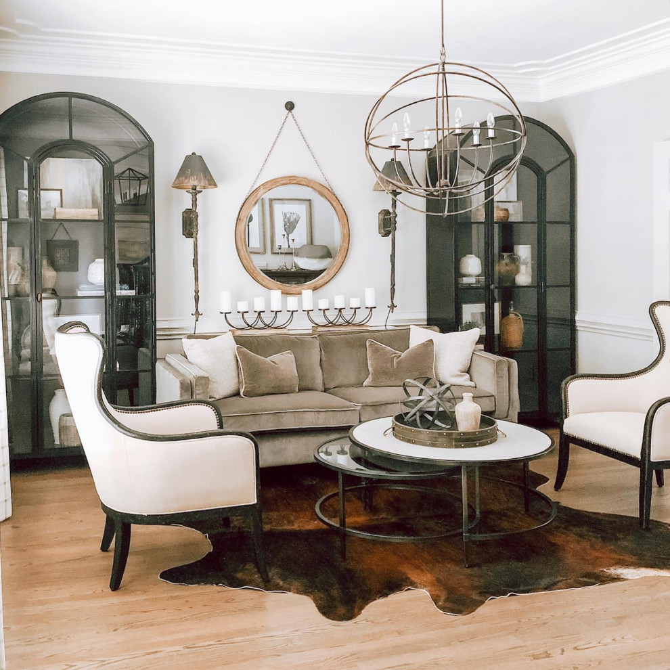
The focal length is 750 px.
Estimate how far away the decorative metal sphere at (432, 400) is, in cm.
336.7
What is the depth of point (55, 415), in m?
4.430
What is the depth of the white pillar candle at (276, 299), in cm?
494.1
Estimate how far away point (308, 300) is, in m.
4.988
